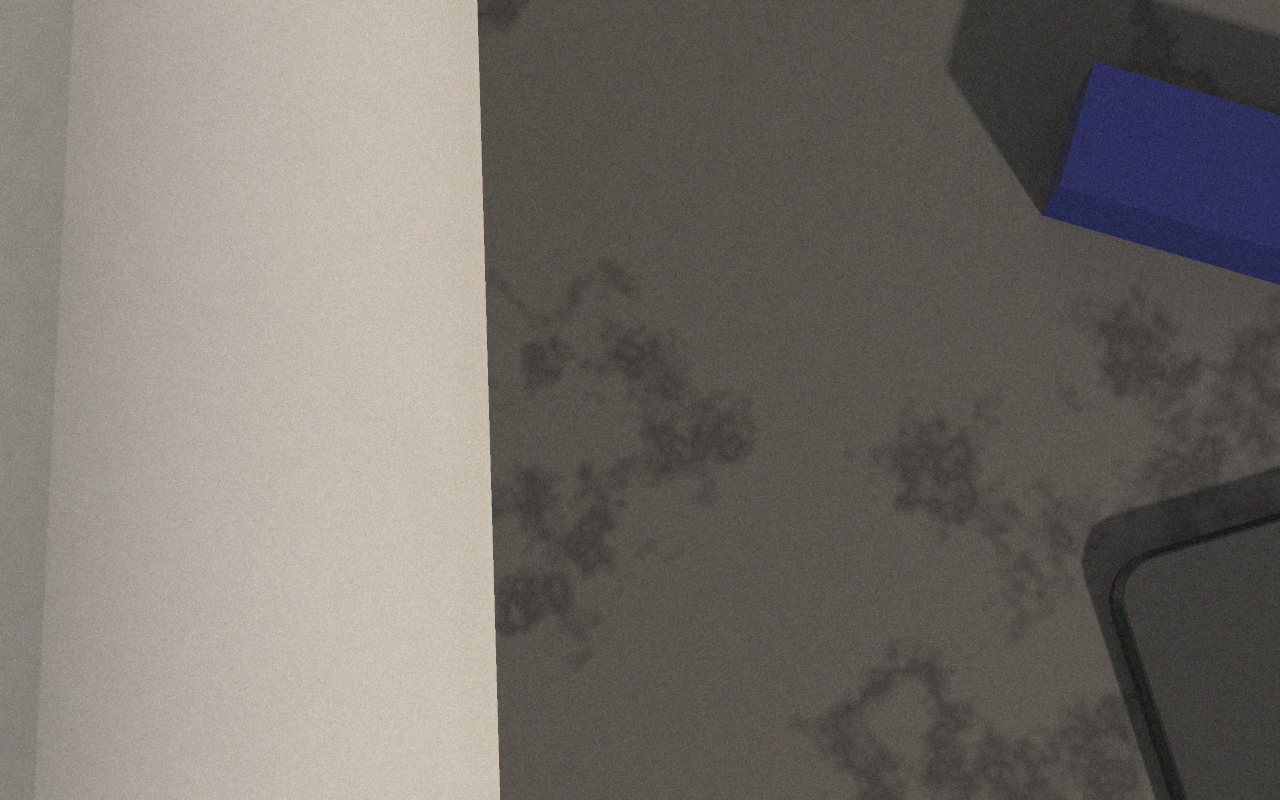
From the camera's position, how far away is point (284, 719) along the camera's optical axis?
29.9 cm

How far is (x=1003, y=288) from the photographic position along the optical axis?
612 millimetres

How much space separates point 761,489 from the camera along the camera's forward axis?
1.976 feet

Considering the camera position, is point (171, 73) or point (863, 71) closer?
point (171, 73)

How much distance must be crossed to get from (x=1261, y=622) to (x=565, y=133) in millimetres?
185

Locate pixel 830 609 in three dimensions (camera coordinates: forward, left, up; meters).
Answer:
(0.598, -0.041, -0.045)

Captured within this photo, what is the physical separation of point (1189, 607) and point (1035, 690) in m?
0.037

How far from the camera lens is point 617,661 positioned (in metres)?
0.595

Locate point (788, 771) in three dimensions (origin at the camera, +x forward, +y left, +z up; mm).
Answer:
(591, -32, -79)

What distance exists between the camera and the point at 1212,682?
0.588m

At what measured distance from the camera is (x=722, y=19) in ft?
2.041

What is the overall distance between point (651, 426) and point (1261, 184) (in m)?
0.141

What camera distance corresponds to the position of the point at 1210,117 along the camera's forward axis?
1.948 feet

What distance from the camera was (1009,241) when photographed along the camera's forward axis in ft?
2.013

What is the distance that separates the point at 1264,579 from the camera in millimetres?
592

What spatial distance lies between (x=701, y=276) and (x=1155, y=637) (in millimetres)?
125

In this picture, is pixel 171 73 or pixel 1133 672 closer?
pixel 171 73

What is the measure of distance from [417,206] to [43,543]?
0.067 metres

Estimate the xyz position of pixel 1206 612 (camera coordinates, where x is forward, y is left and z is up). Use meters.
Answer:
(0.591, -0.121, -0.045)

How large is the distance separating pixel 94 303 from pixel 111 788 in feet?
0.192
